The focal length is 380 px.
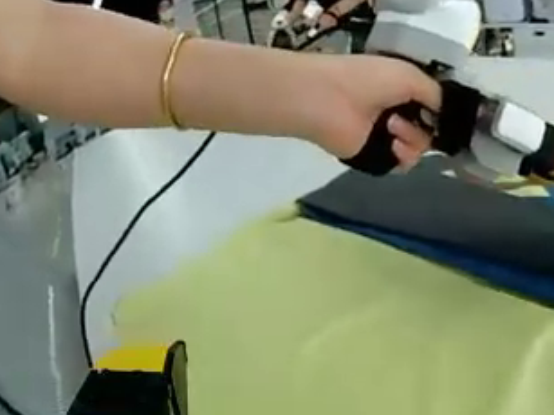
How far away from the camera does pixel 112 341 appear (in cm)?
31.9

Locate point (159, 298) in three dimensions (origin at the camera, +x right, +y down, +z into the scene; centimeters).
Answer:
(-11.9, 8.8, 35.8)

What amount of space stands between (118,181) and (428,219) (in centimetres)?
68.5

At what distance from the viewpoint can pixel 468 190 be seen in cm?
35.2

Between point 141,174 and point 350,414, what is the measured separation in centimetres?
70.9

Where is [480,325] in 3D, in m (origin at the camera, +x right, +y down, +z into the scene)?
(0.124, 0.079, 0.211)

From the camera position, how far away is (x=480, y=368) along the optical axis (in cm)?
18.4

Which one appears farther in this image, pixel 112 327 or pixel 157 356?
pixel 112 327

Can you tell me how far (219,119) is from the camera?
0.745ft

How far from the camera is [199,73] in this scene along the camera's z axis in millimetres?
215

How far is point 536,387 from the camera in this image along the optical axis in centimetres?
15.6

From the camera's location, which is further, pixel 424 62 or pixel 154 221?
pixel 154 221

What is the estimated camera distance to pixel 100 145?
1.391m

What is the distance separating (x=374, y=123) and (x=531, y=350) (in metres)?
0.168

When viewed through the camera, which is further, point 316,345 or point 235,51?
point 316,345

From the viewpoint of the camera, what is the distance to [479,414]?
16.0 cm

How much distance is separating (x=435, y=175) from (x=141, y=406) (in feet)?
1.300

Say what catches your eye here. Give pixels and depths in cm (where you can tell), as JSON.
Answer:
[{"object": "folded garment", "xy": [475, 224], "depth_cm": 29.7}, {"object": "yellow-green template", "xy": [369, 370], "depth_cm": 21.6}, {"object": "gold bracelet", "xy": [166, 82]}, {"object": "black cable", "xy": [129, 230]}]
